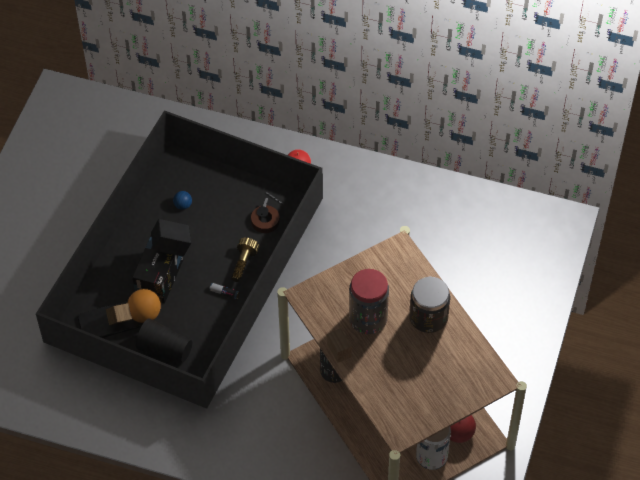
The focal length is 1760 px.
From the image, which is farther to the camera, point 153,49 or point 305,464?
point 153,49

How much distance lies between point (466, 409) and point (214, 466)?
573 mm

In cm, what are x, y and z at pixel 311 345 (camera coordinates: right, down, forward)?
(-1.9, 23.0, 384.2)

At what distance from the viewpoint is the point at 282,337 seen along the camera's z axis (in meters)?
3.75

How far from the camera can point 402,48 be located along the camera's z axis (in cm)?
416.4

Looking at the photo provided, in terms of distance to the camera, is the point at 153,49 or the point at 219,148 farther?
the point at 153,49

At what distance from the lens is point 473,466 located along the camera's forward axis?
3.69m

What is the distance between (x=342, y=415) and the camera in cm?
374.6

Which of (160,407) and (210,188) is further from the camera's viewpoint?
(210,188)

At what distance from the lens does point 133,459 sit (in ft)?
12.14

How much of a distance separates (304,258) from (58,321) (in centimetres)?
58.3

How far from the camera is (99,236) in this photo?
3939 mm

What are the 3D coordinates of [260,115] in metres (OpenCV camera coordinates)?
(-0.154, -0.322, 4.560)

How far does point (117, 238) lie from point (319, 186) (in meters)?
0.47

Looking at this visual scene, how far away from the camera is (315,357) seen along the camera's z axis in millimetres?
3825

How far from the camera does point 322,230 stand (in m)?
4.02

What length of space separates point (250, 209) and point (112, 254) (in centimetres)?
33.2
